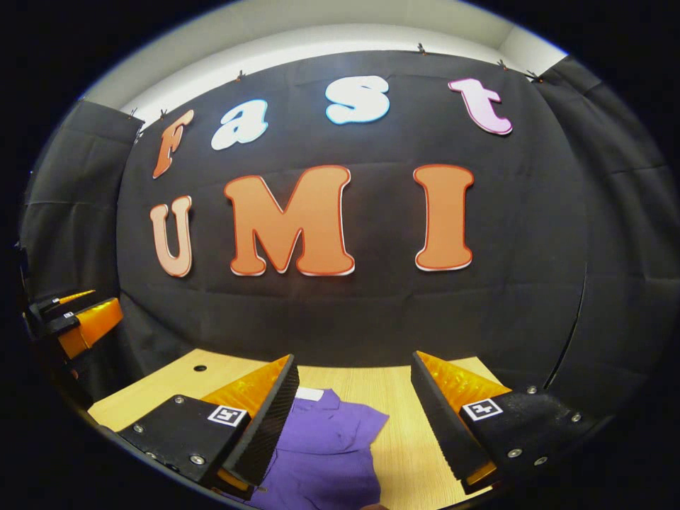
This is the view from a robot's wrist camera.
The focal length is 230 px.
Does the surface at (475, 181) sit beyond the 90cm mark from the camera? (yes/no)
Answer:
no
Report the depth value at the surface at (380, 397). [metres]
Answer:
I'd say 0.489m.
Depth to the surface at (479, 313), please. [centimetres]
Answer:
Roughly 57.1cm.
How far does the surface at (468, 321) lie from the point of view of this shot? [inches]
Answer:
About 22.9in.
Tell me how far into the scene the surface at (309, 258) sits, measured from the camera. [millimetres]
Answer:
The depth is 580mm.
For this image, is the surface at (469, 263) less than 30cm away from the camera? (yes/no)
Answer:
no
